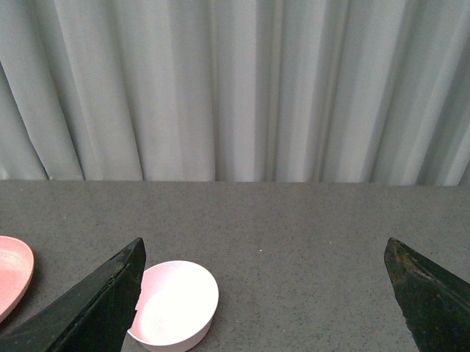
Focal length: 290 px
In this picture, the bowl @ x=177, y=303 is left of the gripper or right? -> left
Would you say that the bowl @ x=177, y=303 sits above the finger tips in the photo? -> no
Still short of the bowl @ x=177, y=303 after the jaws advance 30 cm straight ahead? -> no
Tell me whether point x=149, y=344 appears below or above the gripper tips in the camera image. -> below
